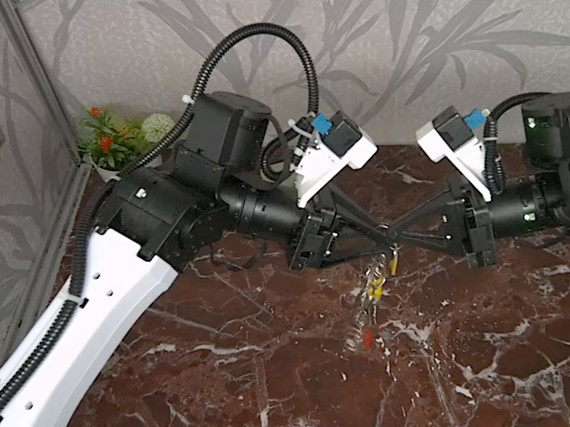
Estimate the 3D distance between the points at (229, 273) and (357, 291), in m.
0.235
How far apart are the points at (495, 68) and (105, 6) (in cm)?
74.5
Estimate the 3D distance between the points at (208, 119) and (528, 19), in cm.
77.9
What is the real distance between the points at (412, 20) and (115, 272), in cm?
78.9
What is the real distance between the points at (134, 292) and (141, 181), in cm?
9.2
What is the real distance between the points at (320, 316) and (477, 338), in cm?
26.7
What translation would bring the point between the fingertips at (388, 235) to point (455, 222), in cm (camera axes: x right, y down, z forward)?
6.4, -1.4, -2.6
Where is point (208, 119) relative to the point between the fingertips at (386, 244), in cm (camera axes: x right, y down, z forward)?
-16.4, -11.5, -9.3
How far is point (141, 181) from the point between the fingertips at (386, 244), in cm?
25.0
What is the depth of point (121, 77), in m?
1.125
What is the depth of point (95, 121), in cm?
102.5
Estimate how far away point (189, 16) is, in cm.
102.9
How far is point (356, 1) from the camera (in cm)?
101.4
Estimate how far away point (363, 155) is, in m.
0.529
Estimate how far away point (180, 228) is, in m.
0.451
